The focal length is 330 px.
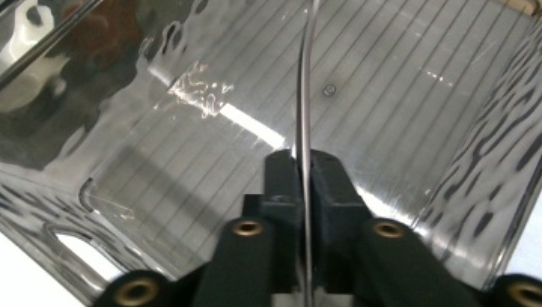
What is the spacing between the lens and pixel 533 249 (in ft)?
0.52

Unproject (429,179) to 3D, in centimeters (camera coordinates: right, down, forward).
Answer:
(8.1, 1.3, 16.8)

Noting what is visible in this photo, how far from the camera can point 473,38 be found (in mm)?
193

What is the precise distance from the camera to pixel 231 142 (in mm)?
176

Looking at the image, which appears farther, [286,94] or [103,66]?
[286,94]

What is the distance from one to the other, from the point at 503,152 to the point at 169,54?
0.512ft

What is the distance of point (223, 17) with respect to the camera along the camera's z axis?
19.0 cm

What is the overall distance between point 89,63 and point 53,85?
0.053ft

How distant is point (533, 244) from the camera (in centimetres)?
15.9

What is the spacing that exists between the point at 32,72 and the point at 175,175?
0.260ft

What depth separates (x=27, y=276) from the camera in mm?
158

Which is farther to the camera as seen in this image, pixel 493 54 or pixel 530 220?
pixel 493 54

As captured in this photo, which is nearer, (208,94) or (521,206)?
(521,206)

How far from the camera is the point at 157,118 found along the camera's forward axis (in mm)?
181

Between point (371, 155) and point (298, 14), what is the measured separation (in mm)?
98

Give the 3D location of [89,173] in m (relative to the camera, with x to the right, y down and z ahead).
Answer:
(-0.095, 0.011, 0.170)

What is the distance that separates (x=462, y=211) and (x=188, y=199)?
12.4 cm

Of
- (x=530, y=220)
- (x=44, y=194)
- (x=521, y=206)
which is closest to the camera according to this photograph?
(x=521, y=206)

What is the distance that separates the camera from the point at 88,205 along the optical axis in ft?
0.55

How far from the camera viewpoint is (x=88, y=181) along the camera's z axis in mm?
171

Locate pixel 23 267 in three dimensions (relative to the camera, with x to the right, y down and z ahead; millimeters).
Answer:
(-123, 56, 159)

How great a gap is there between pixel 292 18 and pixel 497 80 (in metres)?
0.12

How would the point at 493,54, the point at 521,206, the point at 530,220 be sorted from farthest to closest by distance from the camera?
the point at 493,54
the point at 530,220
the point at 521,206
